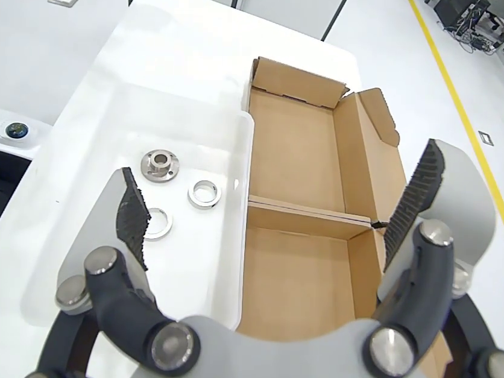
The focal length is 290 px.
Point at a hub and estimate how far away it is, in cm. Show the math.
Position in the image: (159, 164)
Opposite edges: (159, 149), (159, 182)
Span in pixels = 182 − 149 = 33 px
True span ≈ 5.1 cm
Depth = focal length × true span / span in pixels = 290 × 5.1 / 33 = 44.8 cm
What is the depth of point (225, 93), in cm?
59.1
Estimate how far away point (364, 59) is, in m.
2.274
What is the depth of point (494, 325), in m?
1.328
